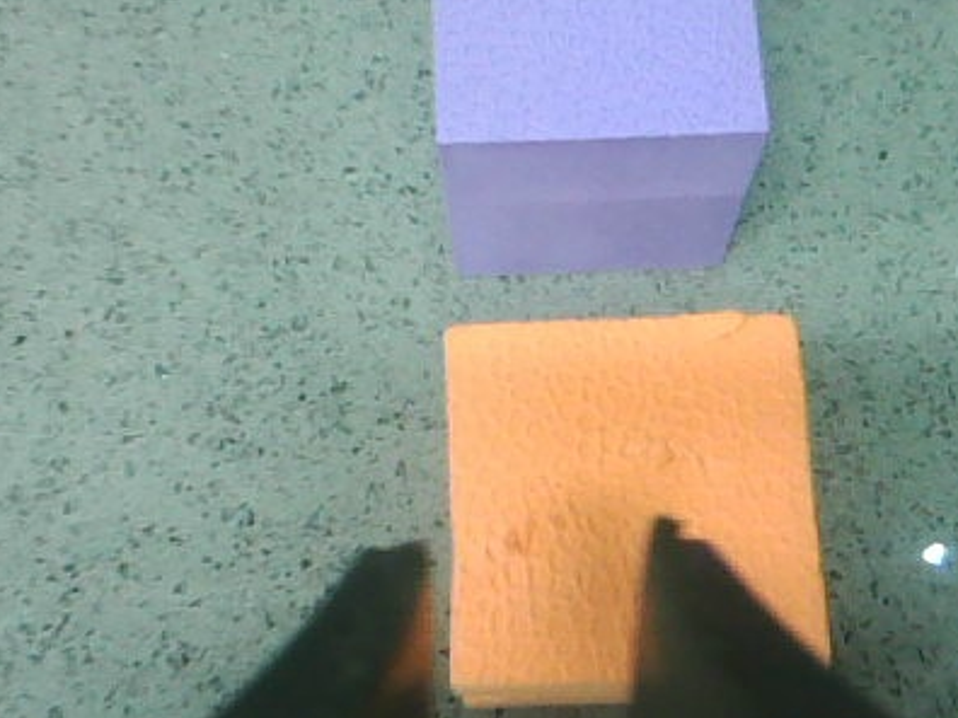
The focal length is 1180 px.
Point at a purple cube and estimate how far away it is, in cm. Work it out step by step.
Position in the image: (596, 42)
Opposite edges: (437, 72), (761, 63)
Size in pixels = sqrt((761 - 437)^2 + (72 - 63)^2) = 324 px
Physical size: about 6.0 cm
Depth = focal length * physical size / size in pixels = 1180 * 6.0 / 324 = 21.9 cm
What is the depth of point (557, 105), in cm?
21.6
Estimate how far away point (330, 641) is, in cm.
9.5
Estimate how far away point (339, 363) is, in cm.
26.3
